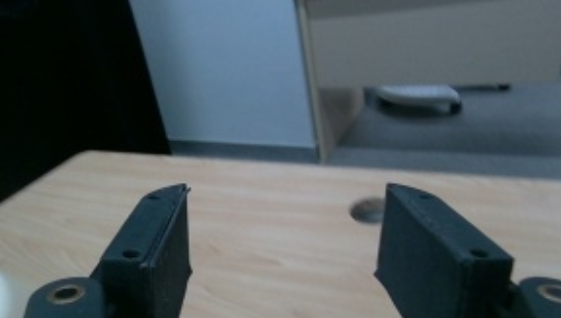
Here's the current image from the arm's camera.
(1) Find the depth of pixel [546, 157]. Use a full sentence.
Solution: The camera is separated from pixel [546, 157] by 1506 mm.
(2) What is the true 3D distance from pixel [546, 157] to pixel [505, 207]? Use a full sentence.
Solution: The estimated distance from pixel [505, 207] to pixel [546, 157] is 1281 mm.
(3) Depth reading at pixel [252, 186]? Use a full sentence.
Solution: Measured from the camera, pixel [252, 186] is 539 mm away.
